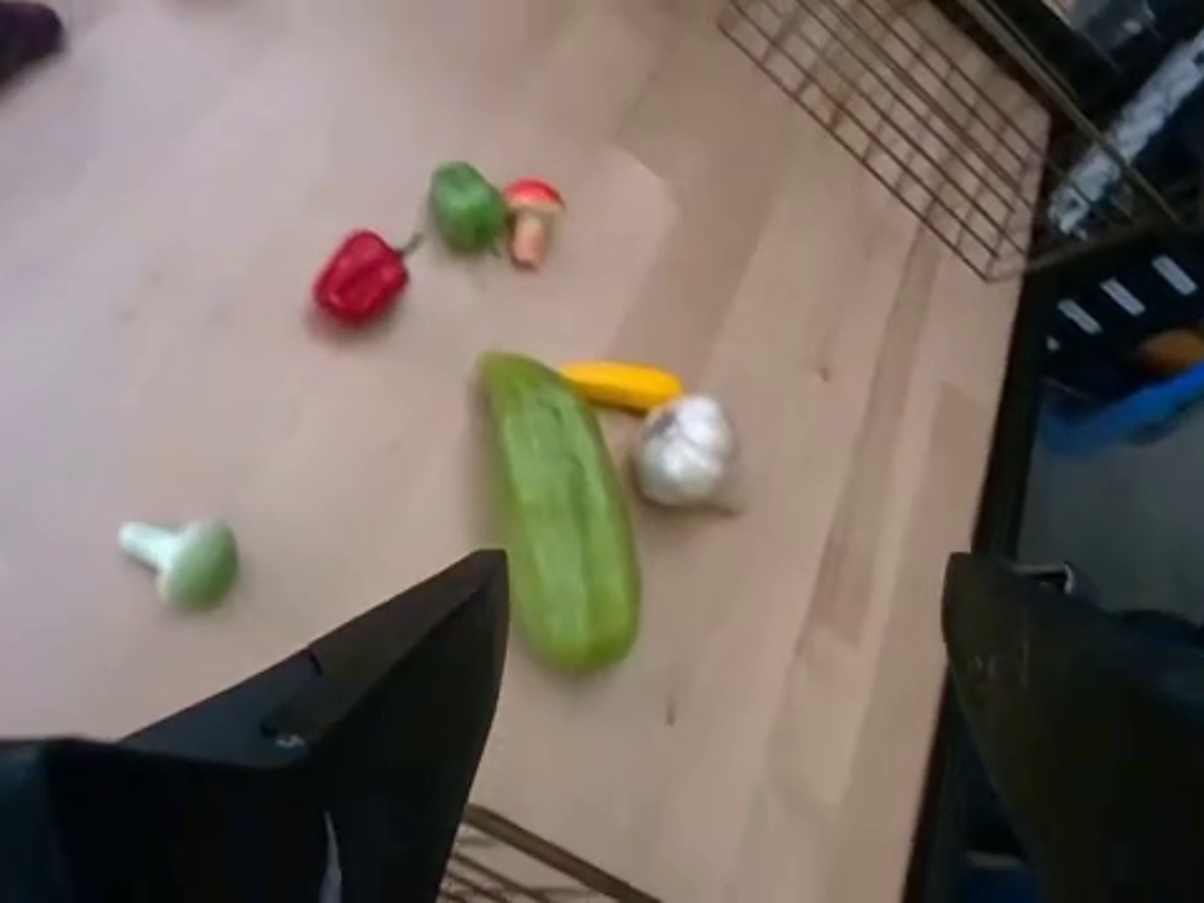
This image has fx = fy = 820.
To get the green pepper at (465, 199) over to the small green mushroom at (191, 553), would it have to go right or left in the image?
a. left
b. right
a. left

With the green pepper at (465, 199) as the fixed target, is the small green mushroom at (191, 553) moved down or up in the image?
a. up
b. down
a. up

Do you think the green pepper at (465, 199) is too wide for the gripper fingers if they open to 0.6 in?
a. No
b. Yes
b. Yes

